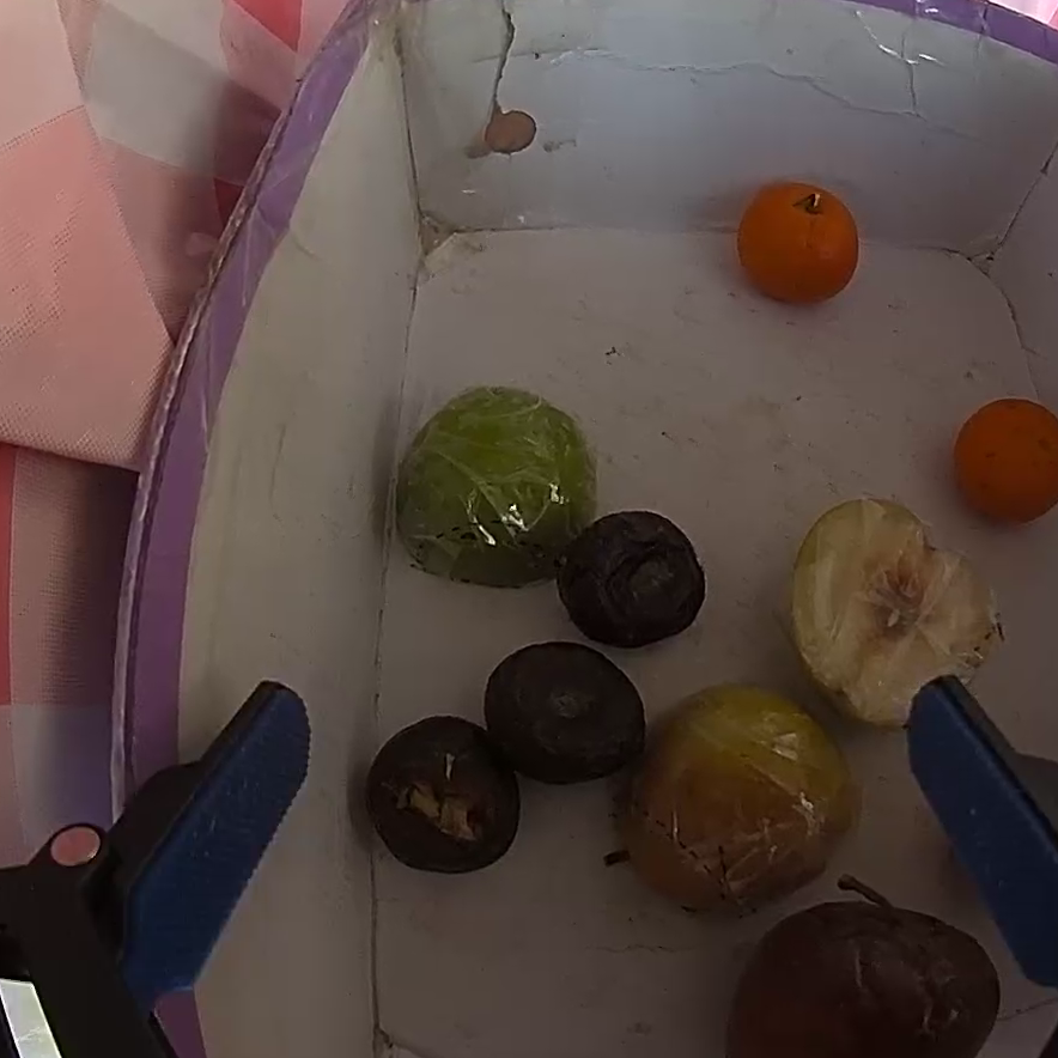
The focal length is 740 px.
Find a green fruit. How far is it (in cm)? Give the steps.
Position in the image: (497, 476)
Endpoints: (396, 486), (594, 486)
Span in the image = 594 - 396 = 198 px
Physical span ≈ 5.6 cm
Distance from the camera = focal length * physical span / span in the image = 740 * 5.6 / 198 = 20.9 cm
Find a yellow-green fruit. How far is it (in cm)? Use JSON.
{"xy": [743, 795], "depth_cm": 16.4}
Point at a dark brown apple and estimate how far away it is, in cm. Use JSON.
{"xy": [863, 1005], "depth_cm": 11.6}
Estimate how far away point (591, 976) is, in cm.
16.8
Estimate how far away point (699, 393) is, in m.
0.245
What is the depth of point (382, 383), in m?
0.215
